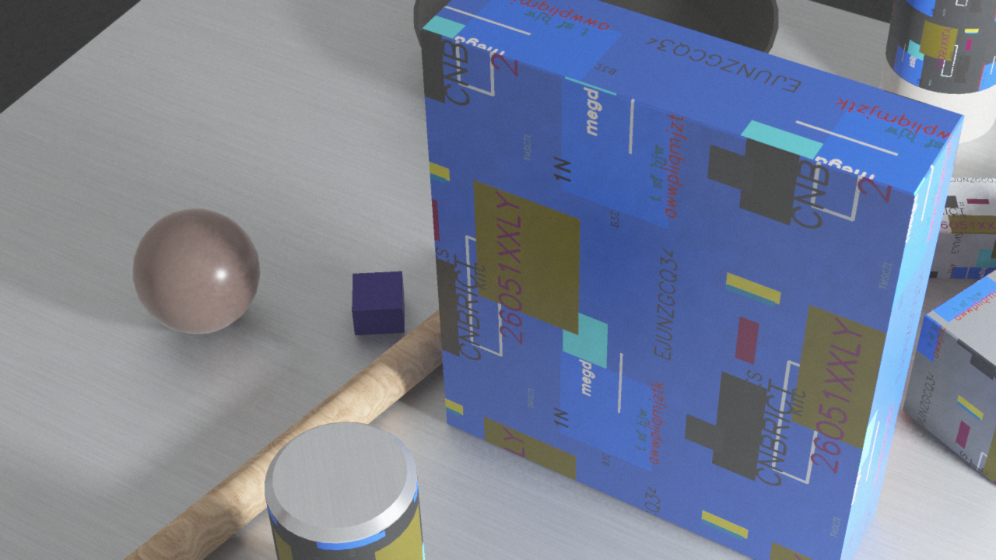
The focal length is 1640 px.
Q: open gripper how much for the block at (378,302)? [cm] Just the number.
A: 2.9
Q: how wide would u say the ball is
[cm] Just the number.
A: 6.9
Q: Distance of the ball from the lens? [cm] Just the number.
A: 88.7
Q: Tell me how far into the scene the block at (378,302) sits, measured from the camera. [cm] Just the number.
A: 92.0
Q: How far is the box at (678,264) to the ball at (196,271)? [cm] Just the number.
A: 30.0
